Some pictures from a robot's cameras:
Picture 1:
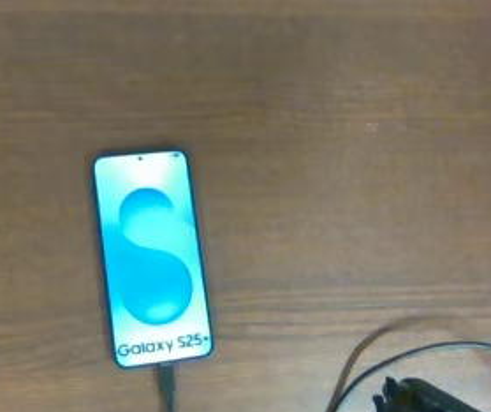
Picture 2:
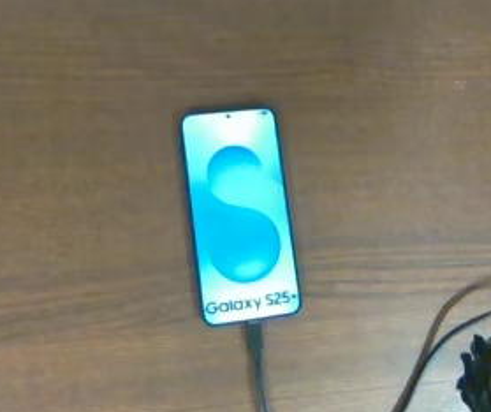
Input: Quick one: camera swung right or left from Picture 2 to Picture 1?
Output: right
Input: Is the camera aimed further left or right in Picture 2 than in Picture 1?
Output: left
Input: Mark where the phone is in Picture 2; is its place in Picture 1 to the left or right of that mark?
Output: left
